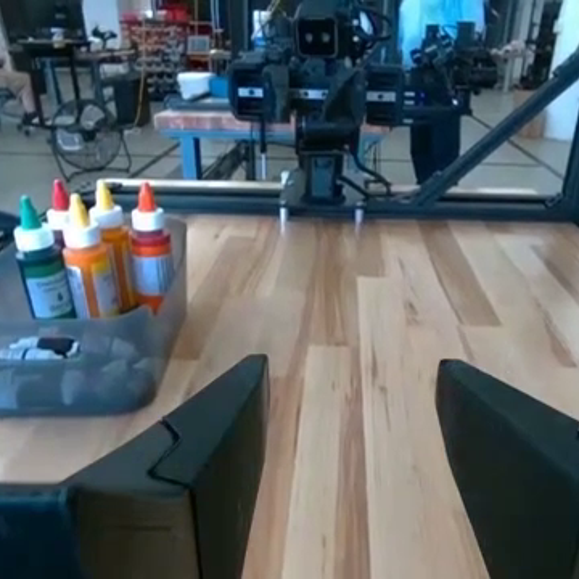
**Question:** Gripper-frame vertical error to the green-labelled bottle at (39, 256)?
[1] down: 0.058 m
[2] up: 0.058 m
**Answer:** 1

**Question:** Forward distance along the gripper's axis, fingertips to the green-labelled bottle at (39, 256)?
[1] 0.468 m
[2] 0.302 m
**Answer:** 2

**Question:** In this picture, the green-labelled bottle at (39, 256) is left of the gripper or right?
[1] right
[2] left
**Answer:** 2

